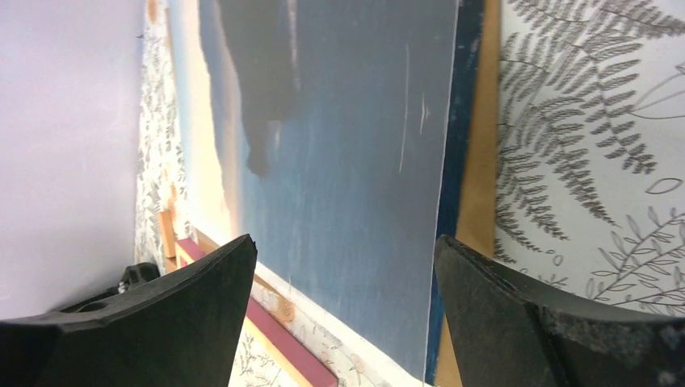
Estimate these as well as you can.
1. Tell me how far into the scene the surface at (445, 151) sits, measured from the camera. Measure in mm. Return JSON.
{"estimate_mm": 175}
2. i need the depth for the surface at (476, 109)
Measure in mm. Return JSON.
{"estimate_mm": 159}
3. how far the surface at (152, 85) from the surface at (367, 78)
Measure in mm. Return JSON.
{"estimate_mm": 450}
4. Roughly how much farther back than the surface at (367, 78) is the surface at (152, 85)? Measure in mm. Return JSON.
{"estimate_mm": 316}
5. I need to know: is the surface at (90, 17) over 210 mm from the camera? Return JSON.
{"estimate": true}
